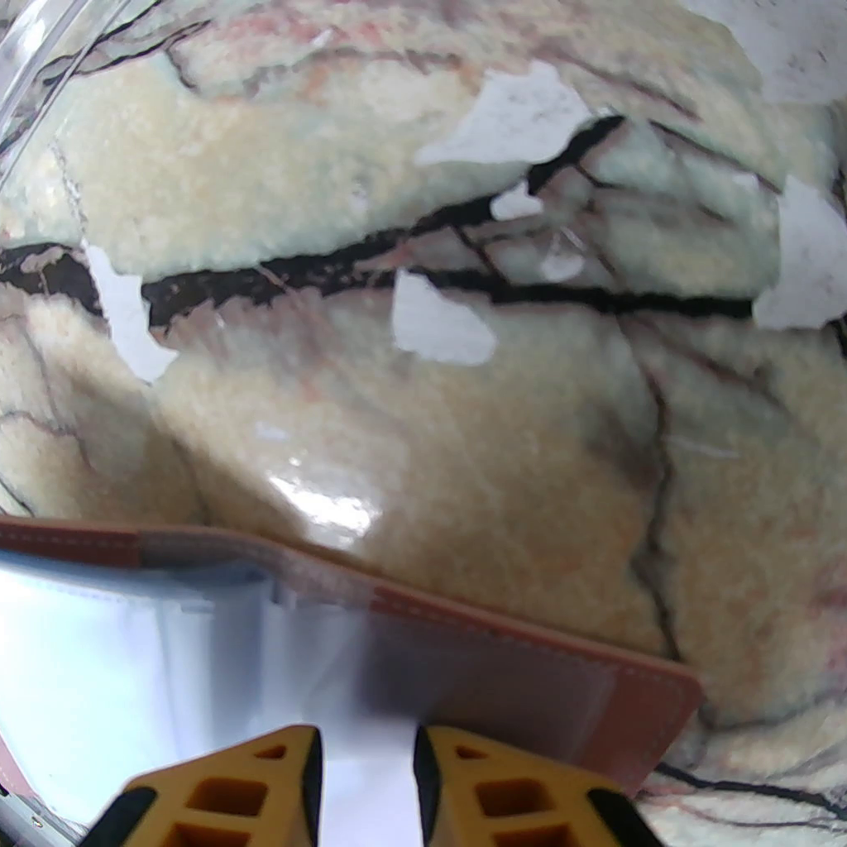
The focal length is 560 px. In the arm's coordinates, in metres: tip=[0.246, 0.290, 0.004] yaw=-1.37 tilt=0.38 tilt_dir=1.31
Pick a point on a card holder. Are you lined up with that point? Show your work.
Card holder: pixel (527, 653)
Where the gripper would land: (388, 703)
Error right in the picture ≈ 0.022 m
Error up in the picture ≈ 0.017 m
Picture right, in the arm's axes = (cos(yaw), sin(yaw)) = (cos(-1.37), sin(-1.37)) = (0.199, -0.980)
Picture up, in the arm's axes = (-sin(yaw), cos(yaw)) = (0.980, 0.199)
Move = error right × picture right + error up × picture up = 0.022 × (0.199, -0.980) + 0.017 × (0.980, 0.199) = (0.021, -0.018) m
New position = tip + move = (0.246, 0.290) + (0.021, -0.018) = (0.267, 0.272) m
Distance to move = √(0.021² + (-0.018)²) = 0.028 m
Lined up (within 0.02 m)? 0.028 ≥ 0.02, so no
